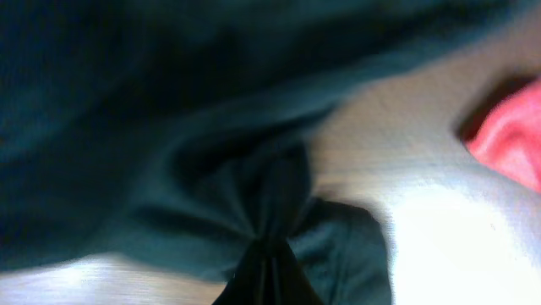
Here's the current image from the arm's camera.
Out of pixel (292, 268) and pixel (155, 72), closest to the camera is pixel (292, 268).
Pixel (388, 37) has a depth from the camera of 16.9 cm.
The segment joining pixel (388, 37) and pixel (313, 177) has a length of 10.2 cm.
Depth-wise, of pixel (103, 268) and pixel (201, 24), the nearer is pixel (201, 24).
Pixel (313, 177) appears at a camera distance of 19.6 cm.
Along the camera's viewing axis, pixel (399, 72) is 17.3 cm out.
